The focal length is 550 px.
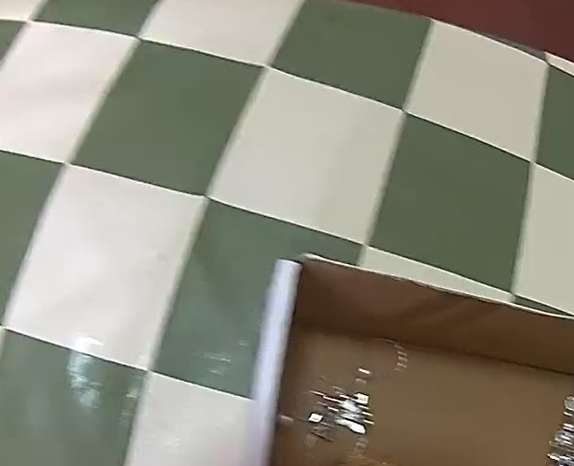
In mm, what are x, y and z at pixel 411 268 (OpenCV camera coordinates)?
(57, 16, 246)

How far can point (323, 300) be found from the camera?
0.644 ft

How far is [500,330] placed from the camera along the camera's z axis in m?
0.19

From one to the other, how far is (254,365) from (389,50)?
0.608ft

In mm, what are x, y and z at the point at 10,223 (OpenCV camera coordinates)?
(-135, -12, 240)

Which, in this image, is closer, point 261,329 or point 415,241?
point 261,329

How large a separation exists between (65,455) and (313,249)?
141 millimetres

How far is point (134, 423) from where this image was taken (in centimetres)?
21.2

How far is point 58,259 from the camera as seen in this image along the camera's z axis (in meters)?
0.23

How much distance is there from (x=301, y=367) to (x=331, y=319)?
26 millimetres

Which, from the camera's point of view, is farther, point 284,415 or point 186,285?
point 186,285

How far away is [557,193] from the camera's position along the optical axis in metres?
0.27

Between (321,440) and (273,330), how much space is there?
79mm

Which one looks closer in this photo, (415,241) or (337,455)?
(337,455)

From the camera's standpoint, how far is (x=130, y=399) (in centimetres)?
21.5

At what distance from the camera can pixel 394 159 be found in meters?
0.27

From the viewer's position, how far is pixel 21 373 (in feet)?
0.71

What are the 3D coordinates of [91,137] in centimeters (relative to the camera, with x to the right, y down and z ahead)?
(-9.9, -5.1, 25.8)

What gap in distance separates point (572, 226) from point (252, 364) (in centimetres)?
18.3

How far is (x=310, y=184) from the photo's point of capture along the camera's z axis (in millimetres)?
257

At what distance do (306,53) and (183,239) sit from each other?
0.12 meters
